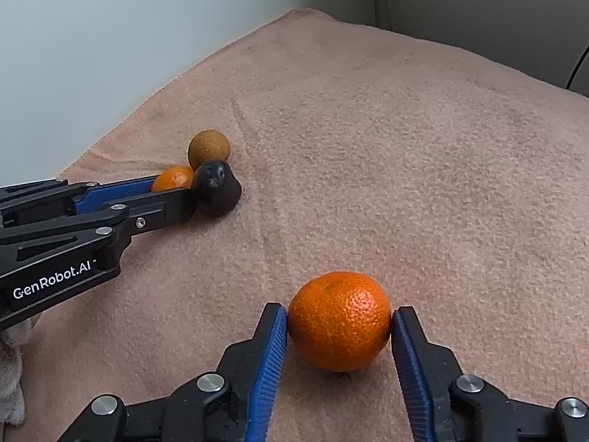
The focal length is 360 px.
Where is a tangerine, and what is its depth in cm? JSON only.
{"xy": [340, 315], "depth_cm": 11.3}
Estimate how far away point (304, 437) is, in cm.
11.3
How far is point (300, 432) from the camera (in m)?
0.11
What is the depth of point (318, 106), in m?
0.22
